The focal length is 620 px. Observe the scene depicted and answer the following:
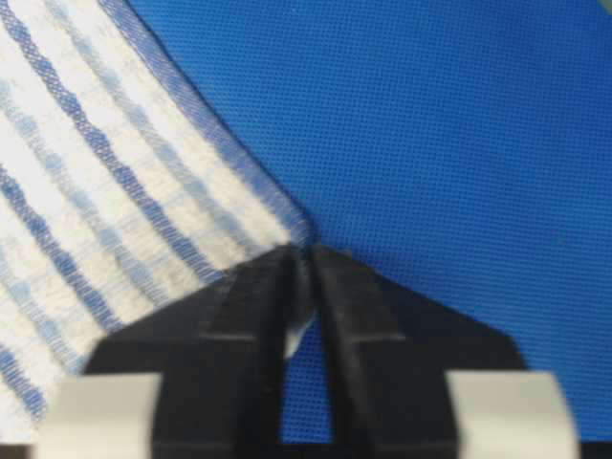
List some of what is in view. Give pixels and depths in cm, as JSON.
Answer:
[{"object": "towel", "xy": [115, 191], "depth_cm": 16.5}]

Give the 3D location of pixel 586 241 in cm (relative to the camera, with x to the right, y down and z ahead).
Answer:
(7.6, 0.1, 16.6)

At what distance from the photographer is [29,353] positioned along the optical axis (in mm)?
156

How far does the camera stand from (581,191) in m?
0.169

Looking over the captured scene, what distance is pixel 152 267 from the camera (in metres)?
0.161

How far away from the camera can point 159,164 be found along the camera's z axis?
0.546 feet

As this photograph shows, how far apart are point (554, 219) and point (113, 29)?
0.132 metres

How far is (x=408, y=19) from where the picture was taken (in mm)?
178

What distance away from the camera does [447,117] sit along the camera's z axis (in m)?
0.172

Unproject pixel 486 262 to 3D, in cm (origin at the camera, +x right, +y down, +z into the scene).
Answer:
(4.9, 0.6, 16.4)

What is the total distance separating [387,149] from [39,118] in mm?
95

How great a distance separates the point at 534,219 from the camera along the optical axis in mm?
167

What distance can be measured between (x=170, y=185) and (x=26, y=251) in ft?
0.134

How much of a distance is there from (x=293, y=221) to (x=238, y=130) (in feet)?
0.095

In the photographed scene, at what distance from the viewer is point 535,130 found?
172 mm
